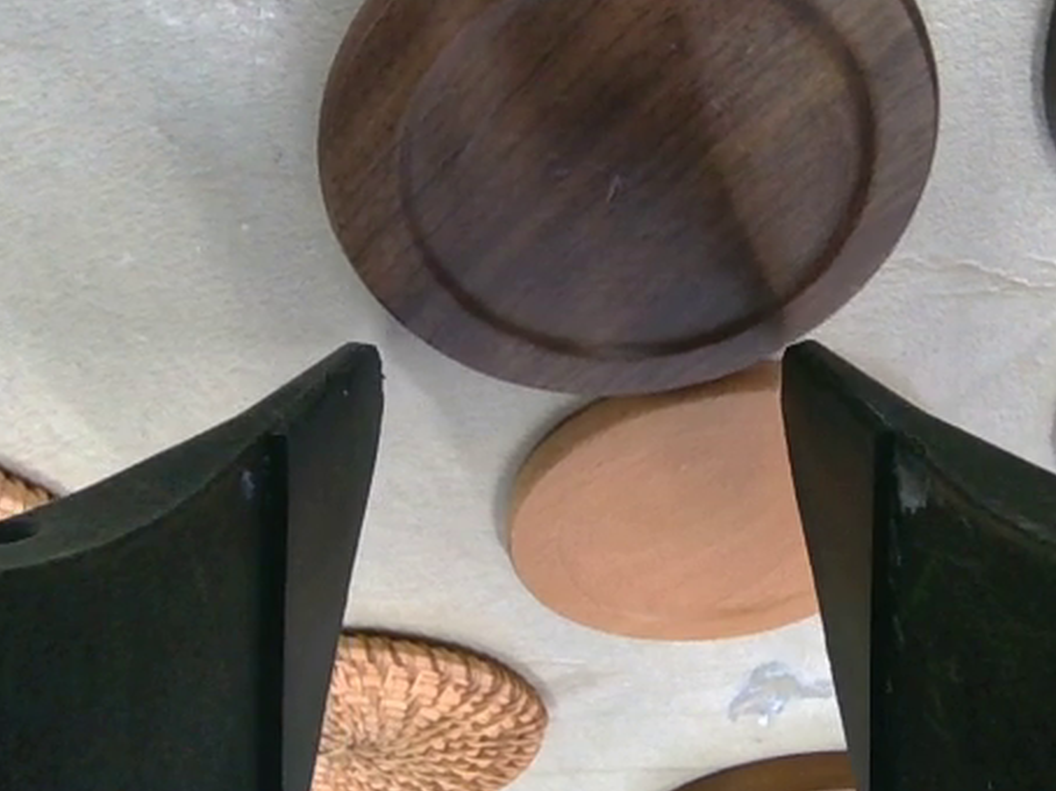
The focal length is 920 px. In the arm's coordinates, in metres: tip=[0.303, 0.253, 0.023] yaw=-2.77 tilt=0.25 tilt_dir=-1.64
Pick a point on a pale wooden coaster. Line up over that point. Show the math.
Pale wooden coaster: pixel (678, 515)
Going straight down, the gripper lands at: (577, 336)
Gap right in the picture ≈ 0.020 m
Gap up in the picture ≈ -0.053 m
Picture right, in the arm's axes = (cos(yaw), sin(yaw)) = (cos(-2.77), sin(-2.77)) = (-0.932, -0.363)
Picture up, in the arm's axes = (-sin(yaw), cos(yaw)) = (0.363, -0.932)
Move = gap right × picture right + gap up × picture up = 0.020 × (-0.932, -0.363) + (-0.053) × (0.363, -0.932) = (-0.038, 0.042) m
Target = tip + move = (0.303, 0.253) + (-0.038, 0.042) = (0.265, 0.295) m
Distance to move = √((-0.038)² + 0.042²) = 0.057 m
Lined up before moving (within 0.02 m)? 0.057 ≥ 0.02, so no
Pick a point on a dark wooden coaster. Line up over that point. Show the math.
Dark wooden coaster: pixel (629, 122)
Going straight down, the gripper lands at: (577, 336)
Gap right in the picture ≈ 0.008 m
Gap up in the picture ≈ 0.041 m
Picture right, in the arm's axes = (cos(yaw), sin(yaw)) = (cos(-2.77), sin(-2.77)) = (-0.932, -0.363)
Picture up, in the arm's axes = (-sin(yaw), cos(yaw)) = (0.363, -0.932)
Move = gap right × picture right + gap up × picture up = 0.008 × (-0.932, -0.363) + 0.041 × (0.363, -0.932) = (0.007, -0.041) m
Target = tip + move = (0.303, 0.253) + (0.007, -0.041) = (0.310, 0.212) m
Distance to move = √(0.007² + (-0.041)²) = 0.042 m
Lined up before moving (within 0.02 m)? 0.042 ≥ 0.02, so no
